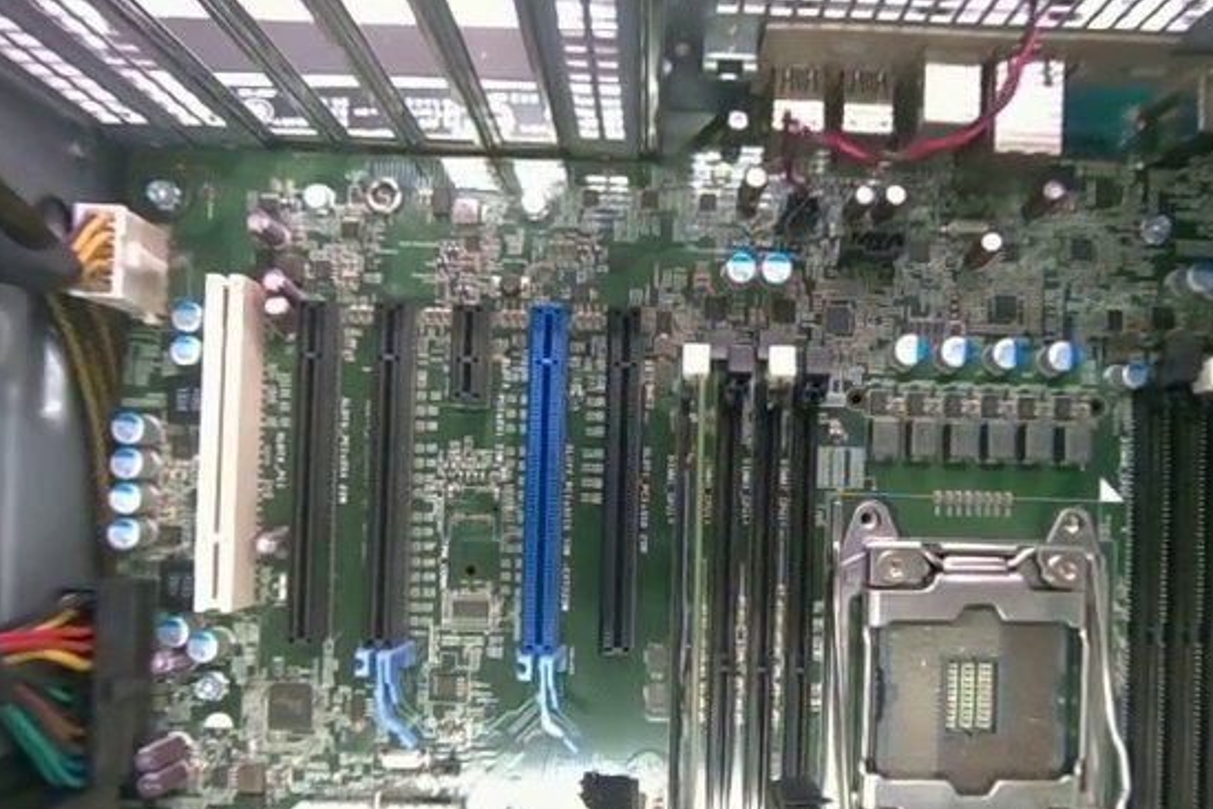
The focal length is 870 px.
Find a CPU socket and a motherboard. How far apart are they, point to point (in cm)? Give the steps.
CPU socket: pixel (968, 681), depth ≈ 23.3 cm
Motherboard: pixel (714, 476), depth ≈ 23.4 cm
Offset in the image plane ≈ 8.8 cm
Depth offset = 23.4 - 23.3 = 0.1 cm
Straight-line distance = sqrt(offset in the image plane^2 + depth offset^2) = sqrt(8.8^2 + 0.1^2) = 8.8 cm
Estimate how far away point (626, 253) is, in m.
0.236
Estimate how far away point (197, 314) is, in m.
0.226
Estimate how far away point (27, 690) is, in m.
0.192
